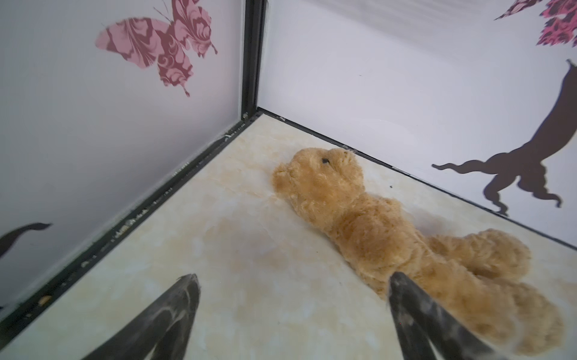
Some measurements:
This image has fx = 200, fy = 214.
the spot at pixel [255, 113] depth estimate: 525 mm
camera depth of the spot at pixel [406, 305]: 82 mm
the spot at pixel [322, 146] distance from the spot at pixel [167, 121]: 301 mm
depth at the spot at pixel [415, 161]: 468 mm
